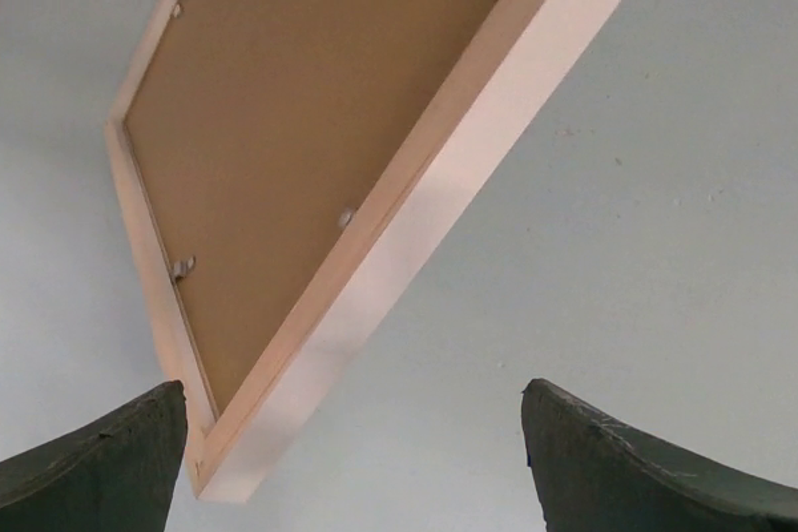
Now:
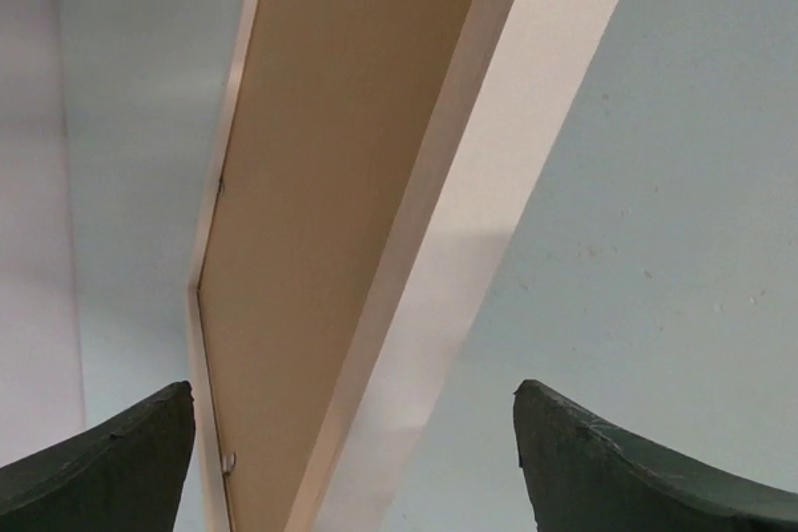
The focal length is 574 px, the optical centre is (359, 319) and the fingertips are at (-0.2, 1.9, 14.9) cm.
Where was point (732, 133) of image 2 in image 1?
[731, 29]
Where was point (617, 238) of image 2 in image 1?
[597, 121]
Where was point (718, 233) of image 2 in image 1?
[695, 127]
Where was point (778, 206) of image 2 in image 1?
[757, 108]
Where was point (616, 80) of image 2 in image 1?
out of view
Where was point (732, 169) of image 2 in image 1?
[722, 65]
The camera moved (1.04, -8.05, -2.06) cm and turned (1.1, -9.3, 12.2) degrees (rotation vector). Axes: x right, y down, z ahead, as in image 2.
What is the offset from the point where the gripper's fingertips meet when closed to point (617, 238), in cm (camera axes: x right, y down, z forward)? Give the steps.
In image 1: (597, 121)
Lens distortion: small
Corrected for the turn = (597, 121) rotated by (-1.1, 9.3, -12.2) degrees = (660, 59)
Shift in y = 59 - 238 = -179 px
Pixels from centre = 59 - 319 = -260 px
Depth = (focal length * move down - pixels from centre * move ahead) / shift = (574 * (-8.05) - (-260) * (-2.06)) / (-179) = (-4620.7 - 535.6) / (-179) = -5156.3 / (-179) = 28.8 cm
Right of the camera: about 13.1 cm
Down from the camera: about -4.1 cm
From the fingertips = (right, down, depth) - fingertips = (13.1, -4.1, 28.8) - (-0.2, 1.9, 14.9) = (13.3, -6.0, 13.9) cm
Would closing now pinch that exact spot? no
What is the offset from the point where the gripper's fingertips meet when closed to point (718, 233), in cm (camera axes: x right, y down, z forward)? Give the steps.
In image 1: (695, 127)
Lens distortion: small
Corrected for the turn = (695, 127) rotated by (-1.1, 9.3, -12.2) degrees = (775, 34)
Shift in y = 34 - 233 = -199 px
Pixels from centre = 34 - 319 = -285 px
Depth = (focal length * move down - pixels from centre * move ahead) / shift = (574 * (-8.05) - (-285) * (-2.06)) / (-199) = (-4620.7 - 587.1) / (-199) = -5207.8 / (-199) = 26.2 cm
Right of the camera: about 16.6 cm
Down from the camera: about -4.0 cm
From the fingertips = (right, down, depth) - fingertips = (16.6, -4.0, 26.2) - (-0.2, 1.9, 14.9) = (16.8, -5.9, 11.3) cm
Would closing now pinch that exact spot? no
